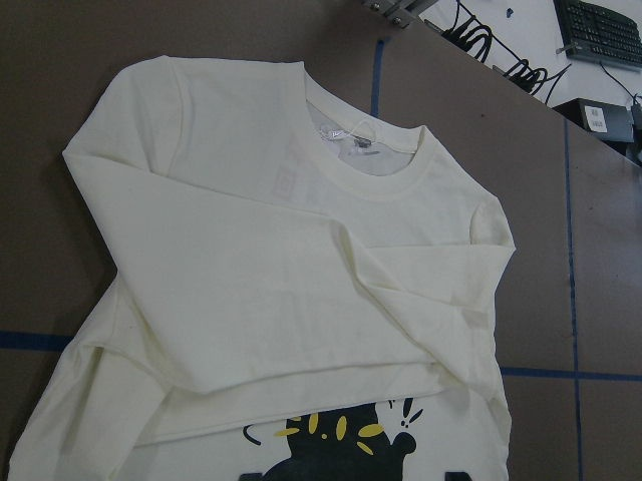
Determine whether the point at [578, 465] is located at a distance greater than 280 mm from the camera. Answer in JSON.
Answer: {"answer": true}
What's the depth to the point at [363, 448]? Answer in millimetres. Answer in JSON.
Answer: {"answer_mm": 416}
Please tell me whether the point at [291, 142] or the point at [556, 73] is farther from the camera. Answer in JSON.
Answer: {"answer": "point at [556, 73]"}
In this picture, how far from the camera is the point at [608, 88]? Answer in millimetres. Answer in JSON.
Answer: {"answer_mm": 1123}
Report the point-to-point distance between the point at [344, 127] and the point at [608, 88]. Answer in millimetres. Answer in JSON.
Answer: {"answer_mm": 976}
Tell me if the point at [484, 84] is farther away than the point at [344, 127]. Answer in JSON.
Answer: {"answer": true}
